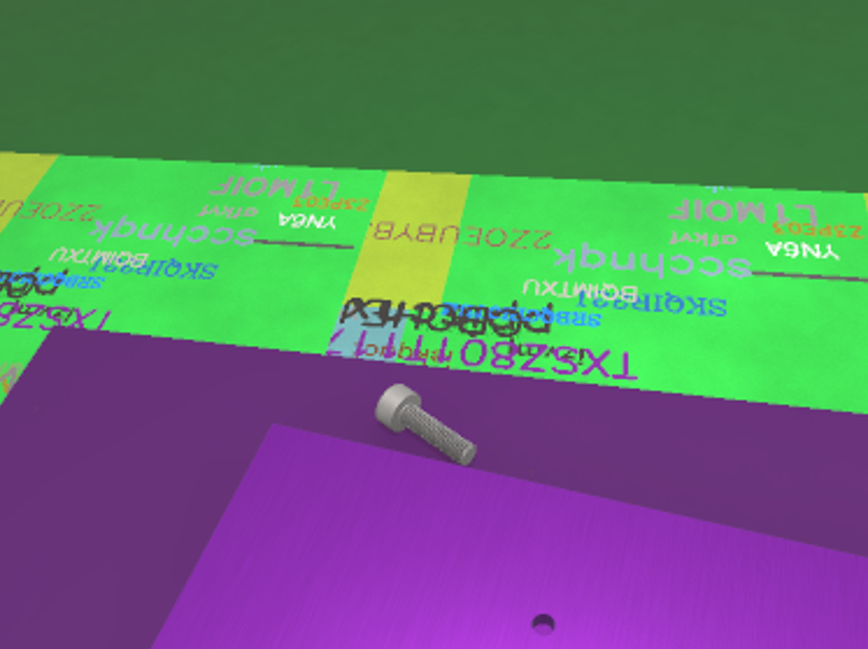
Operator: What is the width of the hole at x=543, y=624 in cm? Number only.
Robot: 0.6
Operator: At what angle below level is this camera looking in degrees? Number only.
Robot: 47
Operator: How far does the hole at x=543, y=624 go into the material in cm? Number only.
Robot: 0.7
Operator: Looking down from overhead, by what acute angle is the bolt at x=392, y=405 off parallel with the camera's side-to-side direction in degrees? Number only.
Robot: 42
